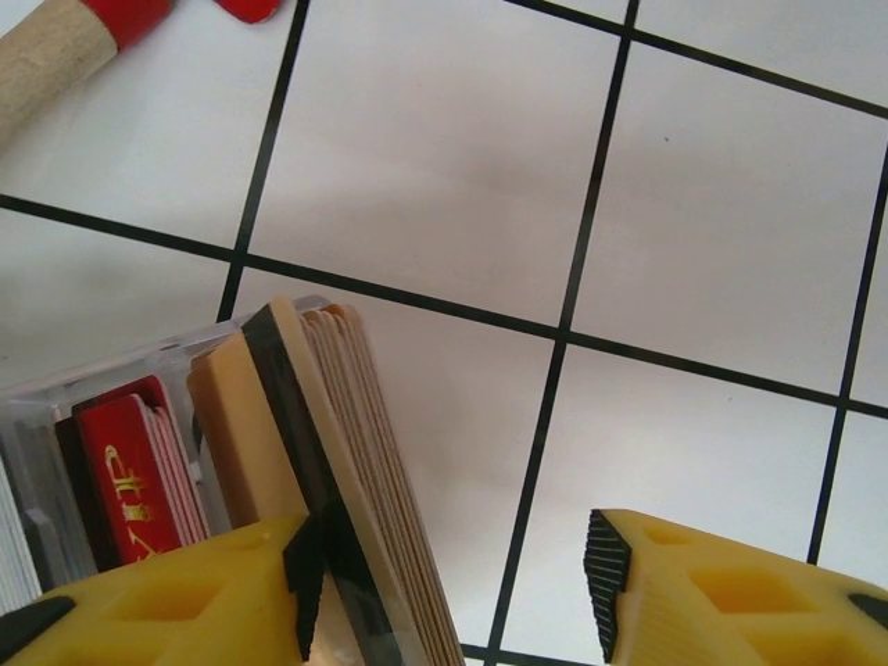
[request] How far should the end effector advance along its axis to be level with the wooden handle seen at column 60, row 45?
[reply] 0.086 meters
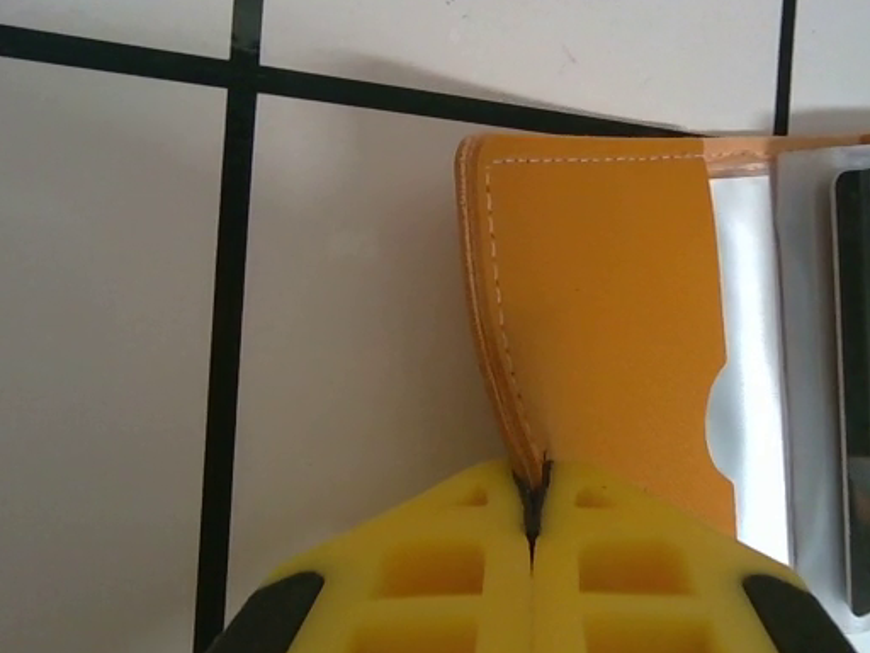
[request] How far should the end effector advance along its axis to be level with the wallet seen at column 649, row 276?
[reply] 0.031 meters
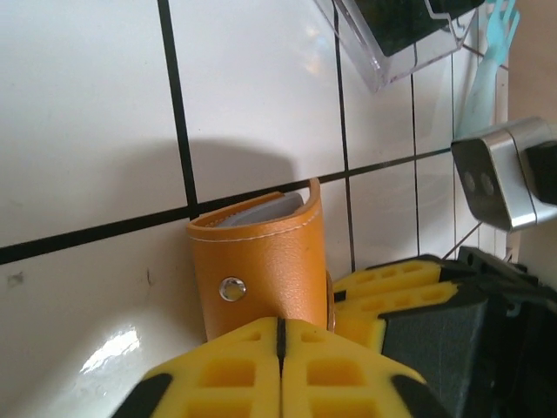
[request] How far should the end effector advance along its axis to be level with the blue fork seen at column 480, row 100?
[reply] 0.281 meters
